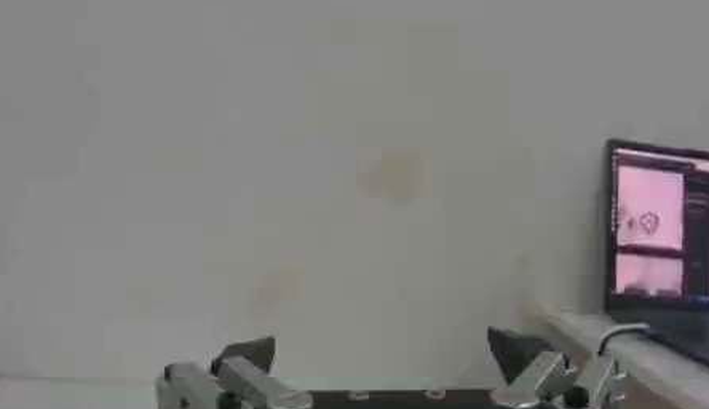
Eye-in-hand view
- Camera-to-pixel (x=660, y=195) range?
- 76.2 cm
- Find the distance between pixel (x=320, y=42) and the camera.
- 69.7 cm
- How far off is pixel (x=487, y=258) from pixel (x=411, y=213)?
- 13.2 cm
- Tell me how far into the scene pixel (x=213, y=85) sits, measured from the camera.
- 68.3 cm
